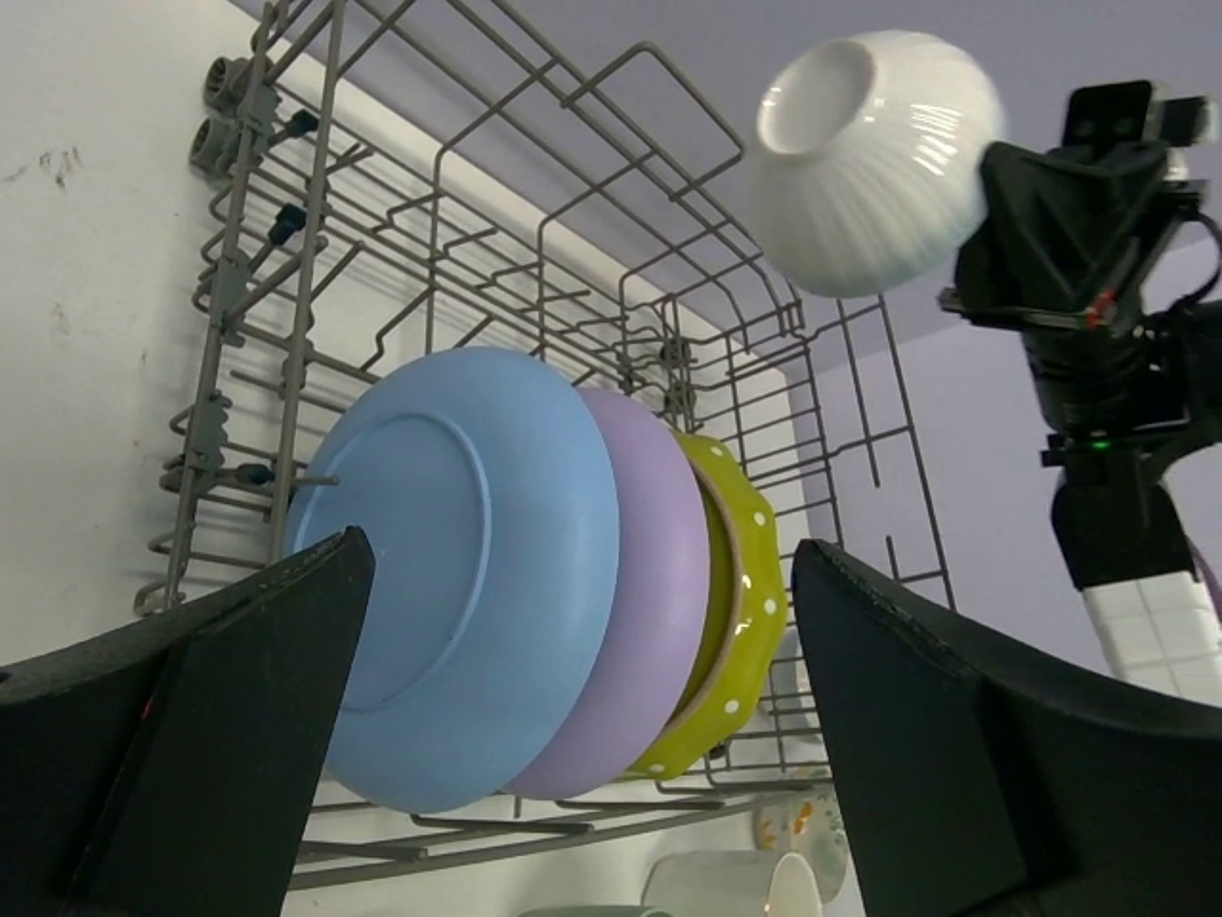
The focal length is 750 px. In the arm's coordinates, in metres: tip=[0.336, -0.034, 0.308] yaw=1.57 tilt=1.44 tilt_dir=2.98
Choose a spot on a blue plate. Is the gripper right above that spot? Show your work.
Blue plate: at (461, 575)
Going straight down, the gripper lands at: (67, 705)
Error right in the picture ≈ 0.059 m
Error up in the picture ≈ 0.035 m
Picture right, in the arm's axes = (cos(yaw), sin(yaw)) = (cos(1.57), sin(1.57)) = (0.001, 1.000)
Picture up, in the arm's axes = (-sin(yaw), cos(yaw)) = (-1.000, 0.001)
Move = error right × picture right + error up × picture up = 0.059 × (0.001, 1.000) + 0.035 × (-1.000, 0.001) = (-0.035, 0.059) m
Goal = tip + move = (0.336, -0.034) + (-0.035, 0.059) = (0.301, 0.025) m
Length of the move = √((-0.035)² + 0.059²) = 0.069 m
Lined up (within 0.02 m)? 0.069 ≥ 0.02, so no
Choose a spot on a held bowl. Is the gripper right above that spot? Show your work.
Held bowl: at (877, 155)
Going straight down, the gripper lands at: (67, 705)
Error right in the picture ≈ 0.120 m
Error up in the picture ≈ 0.192 m
Picture right, in the arm's axes = (cos(yaw), sin(yaw)) = (cos(1.57), sin(1.57)) = (0.001, 1.000)
Picture up, in the arm's axes = (-sin(yaw), cos(yaw)) = (-1.000, 0.001)
Move = error right × picture right + error up × picture up = 0.120 × (0.001, 1.000) + 0.192 × (-1.000, 0.001) = (-0.192, 0.120) m
Goal = tip + move = (0.336, -0.034) + (-0.192, 0.120) = (0.144, 0.086) m
Length of the move = √((-0.192)² + 0.120²) = 0.226 m
Lined up (within 0.02 m)? 0.226 ≥ 0.02, so no
